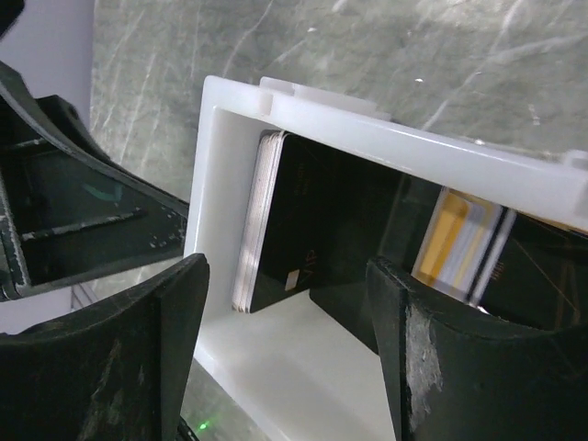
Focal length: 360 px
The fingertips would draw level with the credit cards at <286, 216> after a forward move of 2 cm.
